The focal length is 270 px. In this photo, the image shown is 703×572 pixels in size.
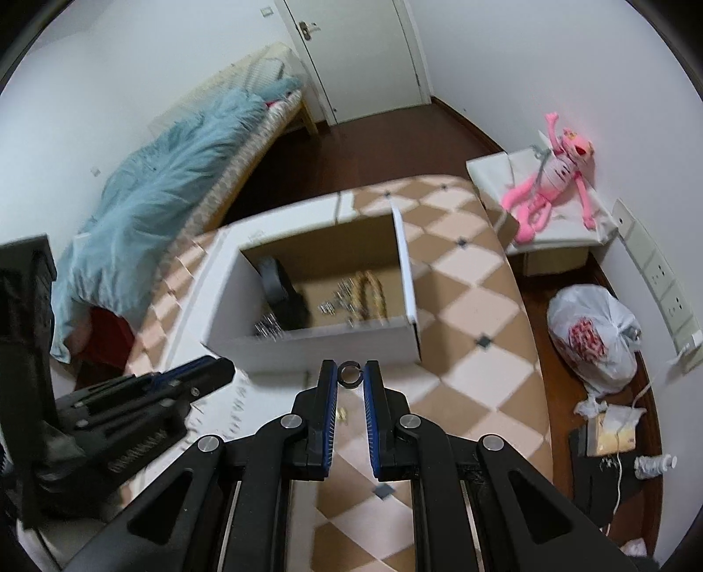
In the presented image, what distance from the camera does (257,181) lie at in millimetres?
1677

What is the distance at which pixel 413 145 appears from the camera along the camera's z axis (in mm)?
1377

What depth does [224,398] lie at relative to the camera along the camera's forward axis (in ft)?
0.831

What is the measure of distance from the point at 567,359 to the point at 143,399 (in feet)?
2.359

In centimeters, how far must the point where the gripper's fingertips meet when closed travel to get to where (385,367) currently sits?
10.3

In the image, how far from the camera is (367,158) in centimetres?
141.7

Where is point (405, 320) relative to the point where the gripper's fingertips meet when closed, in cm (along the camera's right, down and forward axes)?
(3.4, -2.3, 3.8)

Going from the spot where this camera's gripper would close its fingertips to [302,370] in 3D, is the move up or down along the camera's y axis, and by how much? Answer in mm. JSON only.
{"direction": "down", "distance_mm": 29}

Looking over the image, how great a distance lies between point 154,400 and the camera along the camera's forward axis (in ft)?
0.327

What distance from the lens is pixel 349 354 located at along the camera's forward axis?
20.9 centimetres

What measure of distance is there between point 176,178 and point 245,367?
2.012ft

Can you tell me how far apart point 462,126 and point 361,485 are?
6.352ft

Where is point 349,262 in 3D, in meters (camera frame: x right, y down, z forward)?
(0.000, -0.039, 0.290)

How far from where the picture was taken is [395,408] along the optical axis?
8.2 centimetres

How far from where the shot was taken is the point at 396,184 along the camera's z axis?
381mm

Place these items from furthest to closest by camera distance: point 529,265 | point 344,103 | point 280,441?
point 344,103 > point 529,265 > point 280,441

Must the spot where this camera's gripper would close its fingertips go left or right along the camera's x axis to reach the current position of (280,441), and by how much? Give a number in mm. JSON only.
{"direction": "left", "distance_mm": 20}

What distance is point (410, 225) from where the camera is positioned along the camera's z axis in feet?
1.048

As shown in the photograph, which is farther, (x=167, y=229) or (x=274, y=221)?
(x=167, y=229)

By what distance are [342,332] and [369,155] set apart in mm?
1517

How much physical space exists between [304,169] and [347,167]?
332 mm

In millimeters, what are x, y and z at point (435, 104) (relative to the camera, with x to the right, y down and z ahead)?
(730, -1655, 1779)

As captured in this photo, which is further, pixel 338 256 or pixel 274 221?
pixel 274 221

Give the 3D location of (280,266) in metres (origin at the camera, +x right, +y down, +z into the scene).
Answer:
(-0.072, -0.034, 0.276)

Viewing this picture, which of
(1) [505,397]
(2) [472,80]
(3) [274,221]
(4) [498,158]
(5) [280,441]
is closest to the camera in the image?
(5) [280,441]

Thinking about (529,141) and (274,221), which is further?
(529,141)

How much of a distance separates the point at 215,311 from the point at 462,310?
0.745ft
